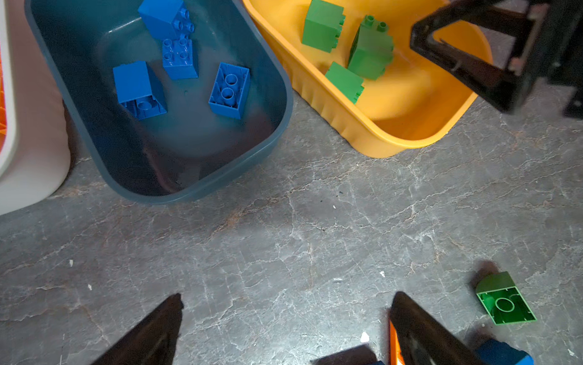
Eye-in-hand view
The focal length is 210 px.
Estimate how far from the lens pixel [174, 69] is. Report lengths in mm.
The distance between the lens and pixel [174, 69] is 232 mm.
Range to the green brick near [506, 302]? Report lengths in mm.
Looking through the camera, the green brick near [506, 302] is about 211 mm away.
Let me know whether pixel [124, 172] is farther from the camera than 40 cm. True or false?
false
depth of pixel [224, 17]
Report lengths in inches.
Along the camera's viewing axis, pixel [224, 17] is 9.0 in out.
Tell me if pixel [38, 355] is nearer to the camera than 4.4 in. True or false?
false
